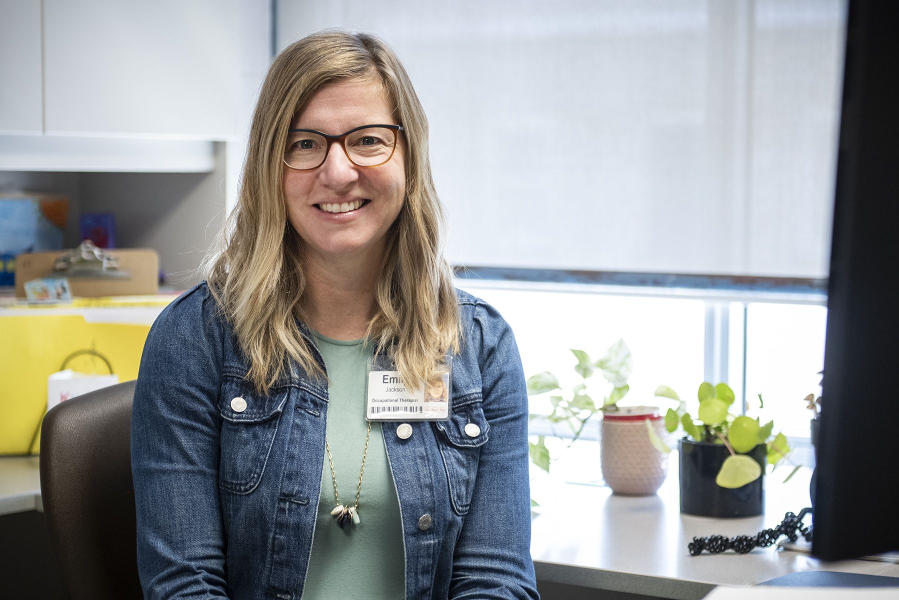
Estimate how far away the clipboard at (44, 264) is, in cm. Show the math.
Endpoints: (15, 276), (159, 271)
Actual size ~ 34.4 cm
Size in the image = sqrt((159 - 15)**2 + (276 - 271)**2) = 144 px
Focal length ~ 890 px
Depth = focal length * actual size / size in the image = 890 * 34.4 / 144 = 212.6 cm
